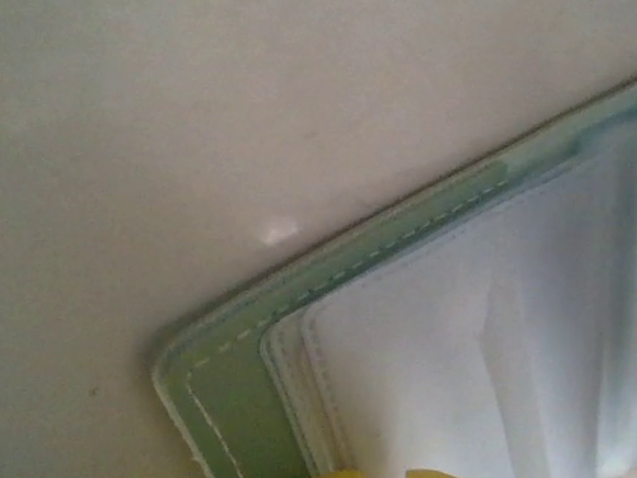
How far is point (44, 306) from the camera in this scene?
6.6 cm

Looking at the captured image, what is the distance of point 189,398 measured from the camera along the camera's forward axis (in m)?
0.073

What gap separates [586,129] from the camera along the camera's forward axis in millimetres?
93

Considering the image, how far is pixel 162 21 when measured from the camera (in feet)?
0.204

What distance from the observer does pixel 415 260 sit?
0.266 ft

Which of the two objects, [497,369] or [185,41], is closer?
[185,41]

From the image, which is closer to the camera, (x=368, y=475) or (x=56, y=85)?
(x=56, y=85)

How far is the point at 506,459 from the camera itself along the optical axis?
10.7cm

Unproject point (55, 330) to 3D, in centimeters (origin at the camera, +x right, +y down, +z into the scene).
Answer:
(-2.9, 1.0, 6.8)

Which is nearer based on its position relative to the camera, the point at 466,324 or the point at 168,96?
the point at 168,96

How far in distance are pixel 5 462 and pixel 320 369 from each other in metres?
0.038

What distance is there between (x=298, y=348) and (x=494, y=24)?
0.052m

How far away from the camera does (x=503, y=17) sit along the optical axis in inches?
3.29

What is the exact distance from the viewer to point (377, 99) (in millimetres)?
78

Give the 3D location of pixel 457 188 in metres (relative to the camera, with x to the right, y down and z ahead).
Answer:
(0.020, -0.007, 0.084)

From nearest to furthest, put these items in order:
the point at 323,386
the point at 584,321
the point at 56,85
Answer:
the point at 56,85
the point at 323,386
the point at 584,321

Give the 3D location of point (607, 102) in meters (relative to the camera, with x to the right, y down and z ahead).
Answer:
(0.047, -0.023, 0.095)

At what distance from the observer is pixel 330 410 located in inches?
3.22

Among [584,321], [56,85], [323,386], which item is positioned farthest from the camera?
[584,321]

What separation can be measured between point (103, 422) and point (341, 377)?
0.100ft

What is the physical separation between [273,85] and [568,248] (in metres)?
0.058

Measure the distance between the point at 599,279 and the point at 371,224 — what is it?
0.172 ft

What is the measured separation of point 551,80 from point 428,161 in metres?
0.026
